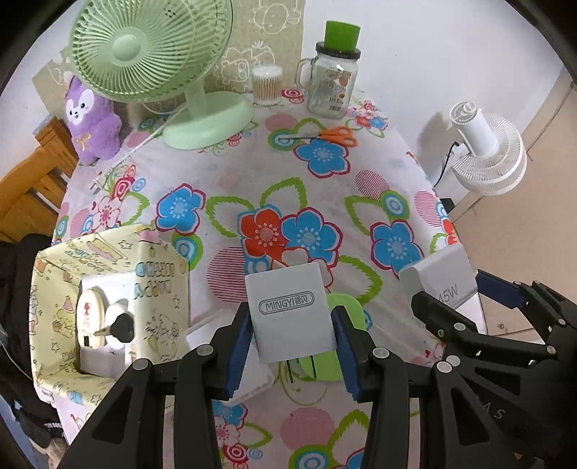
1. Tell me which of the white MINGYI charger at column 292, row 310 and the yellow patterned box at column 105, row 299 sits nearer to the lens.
The white MINGYI charger is closer to the camera.
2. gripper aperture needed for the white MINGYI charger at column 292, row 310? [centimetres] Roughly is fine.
That'd be about 4 centimetres.
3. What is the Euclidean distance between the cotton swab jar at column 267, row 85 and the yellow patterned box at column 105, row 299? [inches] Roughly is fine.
17 inches or so.
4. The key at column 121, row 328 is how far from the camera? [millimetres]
Maybe 170 millimetres.
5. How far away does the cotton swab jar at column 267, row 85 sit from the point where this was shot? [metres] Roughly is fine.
Its depth is about 0.32 metres.
